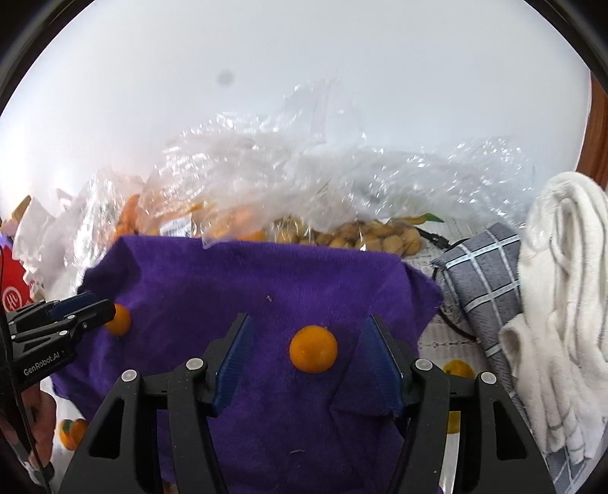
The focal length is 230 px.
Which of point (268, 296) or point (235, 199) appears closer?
point (268, 296)

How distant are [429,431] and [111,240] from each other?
0.352 meters

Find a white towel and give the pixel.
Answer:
(562, 285)

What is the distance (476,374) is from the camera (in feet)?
0.473

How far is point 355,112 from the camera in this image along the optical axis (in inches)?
6.55

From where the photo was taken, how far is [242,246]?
208mm

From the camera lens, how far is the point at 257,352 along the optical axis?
0.171 meters

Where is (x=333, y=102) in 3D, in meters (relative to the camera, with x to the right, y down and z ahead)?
(0.020, -0.130, 0.163)

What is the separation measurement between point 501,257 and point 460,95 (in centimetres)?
19.1

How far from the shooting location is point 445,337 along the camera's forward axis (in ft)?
0.569

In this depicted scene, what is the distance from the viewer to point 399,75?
0.184 meters

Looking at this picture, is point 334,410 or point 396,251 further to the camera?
point 396,251

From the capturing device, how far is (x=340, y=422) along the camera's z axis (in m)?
0.130

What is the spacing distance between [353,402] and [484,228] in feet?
0.714

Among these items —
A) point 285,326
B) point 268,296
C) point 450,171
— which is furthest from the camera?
point 268,296

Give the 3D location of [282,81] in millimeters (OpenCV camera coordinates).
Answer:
(-29, -197, 205)

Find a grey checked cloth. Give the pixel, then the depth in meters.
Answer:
[479,273], 0.167 meters

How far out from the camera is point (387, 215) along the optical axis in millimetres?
163

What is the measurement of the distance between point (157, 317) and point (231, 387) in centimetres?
16.9
